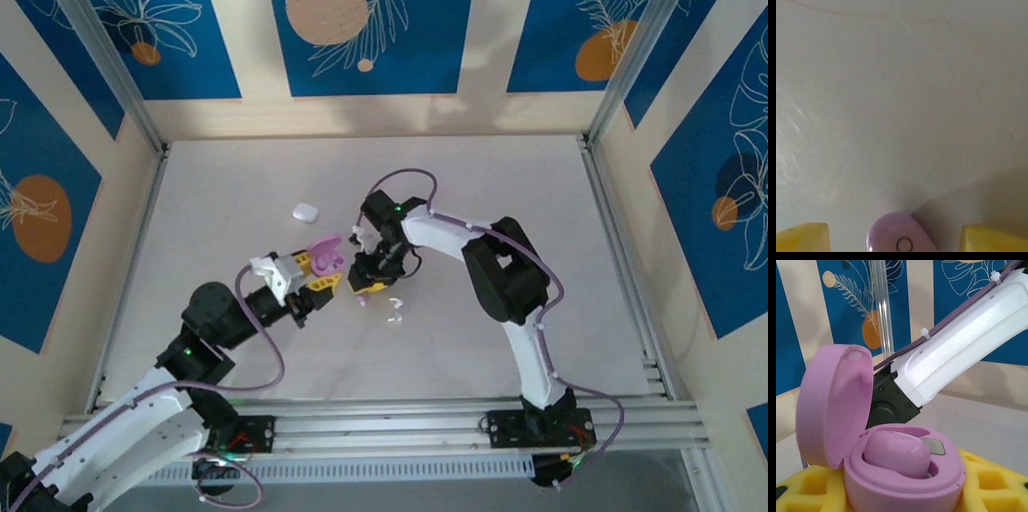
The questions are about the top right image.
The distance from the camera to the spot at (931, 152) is 96mm.
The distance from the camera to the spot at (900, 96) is 94mm.
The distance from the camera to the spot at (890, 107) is 97mm.
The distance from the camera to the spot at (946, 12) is 78mm.
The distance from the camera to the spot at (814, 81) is 107mm.
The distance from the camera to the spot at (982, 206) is 94mm.
